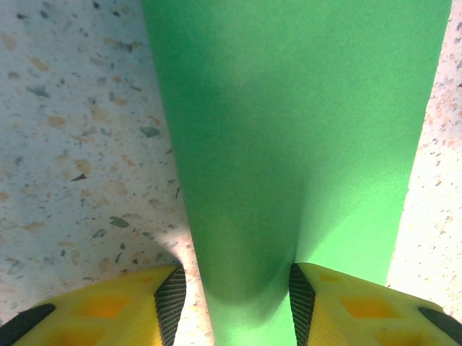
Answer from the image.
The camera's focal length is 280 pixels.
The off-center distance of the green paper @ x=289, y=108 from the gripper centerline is 14 millimeters to the right.
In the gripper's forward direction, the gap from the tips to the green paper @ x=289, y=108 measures 9 millimeters.
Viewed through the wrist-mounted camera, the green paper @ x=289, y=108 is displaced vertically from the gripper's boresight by 54 millimeters up.
